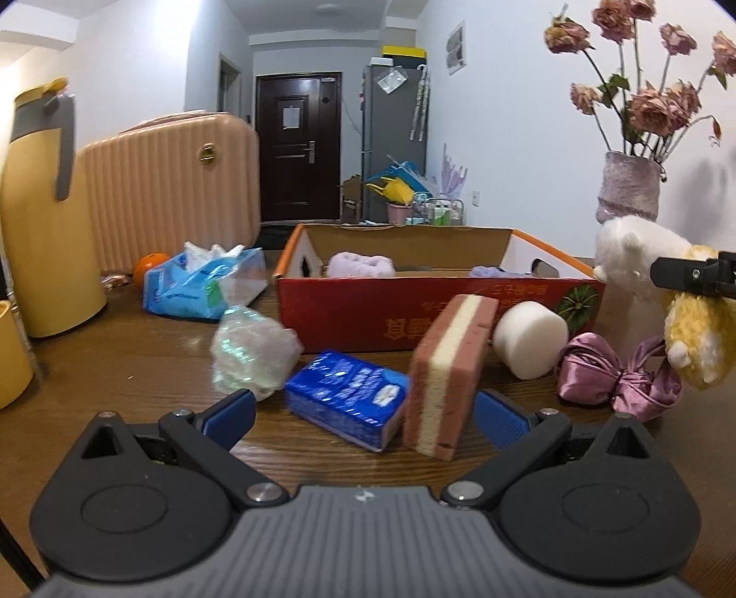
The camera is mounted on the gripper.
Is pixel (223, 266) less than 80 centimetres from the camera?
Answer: Yes
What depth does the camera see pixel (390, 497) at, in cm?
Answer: 5.8 centimetres
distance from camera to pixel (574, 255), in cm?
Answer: 101.2 centimetres
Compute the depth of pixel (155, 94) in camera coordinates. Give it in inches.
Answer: 77.9 inches
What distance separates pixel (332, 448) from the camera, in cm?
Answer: 20.3 centimetres
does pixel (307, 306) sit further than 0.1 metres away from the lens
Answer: Yes
